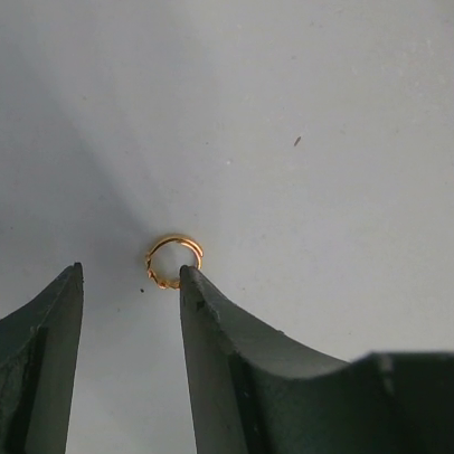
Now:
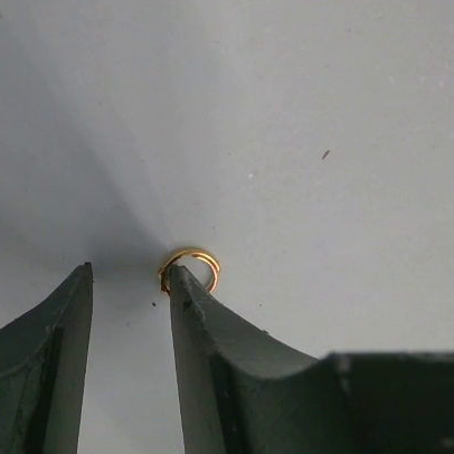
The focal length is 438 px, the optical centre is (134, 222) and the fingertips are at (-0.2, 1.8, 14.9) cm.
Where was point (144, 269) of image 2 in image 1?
[131, 256]
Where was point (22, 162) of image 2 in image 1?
[14, 157]
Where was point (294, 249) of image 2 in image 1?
[272, 233]
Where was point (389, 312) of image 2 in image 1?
[366, 293]
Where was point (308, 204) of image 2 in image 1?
[283, 189]
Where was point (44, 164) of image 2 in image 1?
[34, 159]
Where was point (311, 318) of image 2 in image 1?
[292, 300]
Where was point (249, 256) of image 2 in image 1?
[230, 241]
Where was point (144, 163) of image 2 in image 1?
[128, 154]
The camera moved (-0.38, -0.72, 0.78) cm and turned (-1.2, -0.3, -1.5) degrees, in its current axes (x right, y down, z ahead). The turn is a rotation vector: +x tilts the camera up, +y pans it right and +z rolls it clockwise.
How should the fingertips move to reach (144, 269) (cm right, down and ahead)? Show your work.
Match in image 1: (131, 256)
Lens distortion: small
Without the rotation = (131, 256) rotated by (1.2, 0.3, 1.5) degrees = (133, 247)
Parallax in y = 247 - 269 = -22 px
Pixels from centre = 247 - 222 = 25 px
Depth = (focal length * move down - pixels from centre * move ahead) / parallax = (438 * (-0.72) - 25 * 0.78) / (-22) = (-315.36 - 19.5) / (-22) = -334.86 / (-22) = 15.2 cm
Right of the camera = (x - centre x) * depth / focal length = (144 - 134) * 15.2 / 438 = 0.3 cm
Down from the camera = (y - centre y) * depth / focal length = (269 - 222) * 15.2 / 438 = 1.6 cm
From the fingertips = (right, down, depth) - fingertips = (0.3, 1.6, 15.2) - (-0.2, 1.8, 14.9) = (0.5, -0.2, 0.3) cm
Between the fingers? yes
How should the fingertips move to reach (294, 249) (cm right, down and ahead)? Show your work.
Match in image 1: (272, 233)
Lens distortion: small
Without the rotation = (272, 233) rotated by (1.2, 0.3, 1.5) degrees = (274, 227)
Parallax in y = 227 - 249 = -22 px
Pixels from centre = 227 - 222 = 5 px
Depth = (focal length * move down - pixels from centre * move ahead) / parallax = (438 * (-0.72) - 5 * 0.78) / (-22) = (-315.36 - 3.9) / (-22) = -319.26 / (-22) = 14.5 cm
Right of the camera = (x - centre x) * depth / focal length = (294 - 134) * 14.5 / 438 = 5.3 cm
Down from the camera = (y - centre y) * depth / focal length = (249 - 222) * 14.5 / 438 = 0.9 cm
From the fingertips = (right, down, depth) - fingertips = (5.3, 0.9, 14.5) - (-0.2, 1.8, 14.9) = (5.5, -0.9, -0.4) cm
Between the fingers? no
